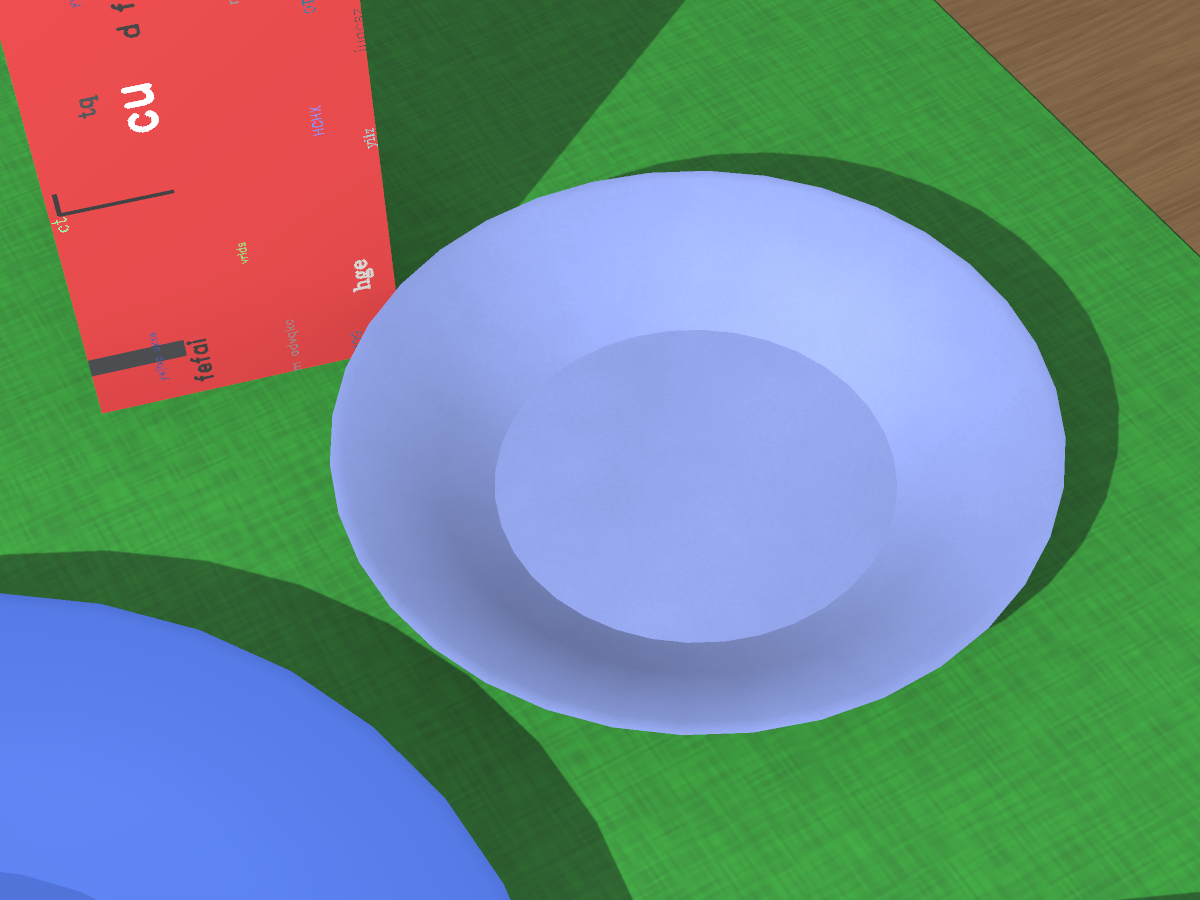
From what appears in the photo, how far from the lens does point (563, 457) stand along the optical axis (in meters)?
0.56

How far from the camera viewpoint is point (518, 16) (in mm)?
663

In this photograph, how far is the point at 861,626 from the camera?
52.1 centimetres

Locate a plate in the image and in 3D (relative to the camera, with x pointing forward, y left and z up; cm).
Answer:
[697, 452], at (56.0, -2.2, -0.1)

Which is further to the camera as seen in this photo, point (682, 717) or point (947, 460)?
point (947, 460)

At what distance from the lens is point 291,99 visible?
1.706 feet

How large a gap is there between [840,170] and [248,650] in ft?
0.66

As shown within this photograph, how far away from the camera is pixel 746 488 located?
21.76 inches

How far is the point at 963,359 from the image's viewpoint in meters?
0.56

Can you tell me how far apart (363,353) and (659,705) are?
0.11 metres

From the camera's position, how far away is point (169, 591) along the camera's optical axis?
21.38 inches

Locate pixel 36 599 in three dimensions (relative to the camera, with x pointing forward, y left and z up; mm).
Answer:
(514, 117, -31)

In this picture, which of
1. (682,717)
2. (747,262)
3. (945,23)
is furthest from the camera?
(945,23)

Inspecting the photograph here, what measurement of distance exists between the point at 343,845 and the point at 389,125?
0.22m

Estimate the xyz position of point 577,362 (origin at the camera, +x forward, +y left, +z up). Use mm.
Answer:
(578, 5, 21)

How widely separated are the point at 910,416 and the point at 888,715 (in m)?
0.08

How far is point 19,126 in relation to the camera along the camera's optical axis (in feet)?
2.10

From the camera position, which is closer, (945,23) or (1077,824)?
(1077,824)
